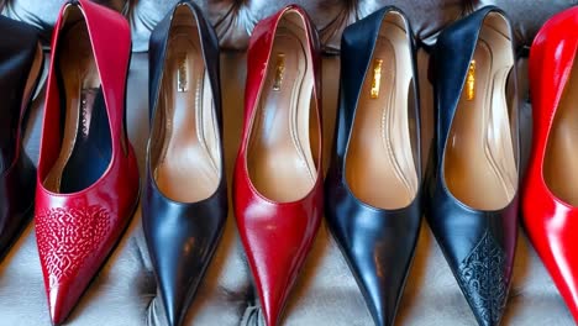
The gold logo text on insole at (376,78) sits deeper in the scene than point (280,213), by 9.2 centimeters.
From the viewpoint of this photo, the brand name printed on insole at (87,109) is 65.1 centimeters away.
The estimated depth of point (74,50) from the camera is 64.9 centimeters.
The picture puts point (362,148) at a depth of 65.1 centimeters.
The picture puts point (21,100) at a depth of 63.9 centimeters.
